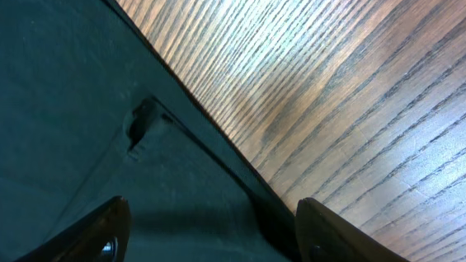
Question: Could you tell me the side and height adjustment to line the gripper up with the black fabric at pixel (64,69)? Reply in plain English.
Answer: Getting the TCP in line with the black fabric at pixel (64,69) takes 115 mm to the left and 17 mm up.

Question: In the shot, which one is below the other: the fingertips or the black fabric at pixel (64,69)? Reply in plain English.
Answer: The fingertips appear below the black fabric at pixel (64,69) in the shot.

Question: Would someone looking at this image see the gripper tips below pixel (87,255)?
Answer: No.

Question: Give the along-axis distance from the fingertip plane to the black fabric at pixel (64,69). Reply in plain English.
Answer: Measured along the approach axis, the fingertips are short of the black fabric at pixel (64,69) by 128 mm.

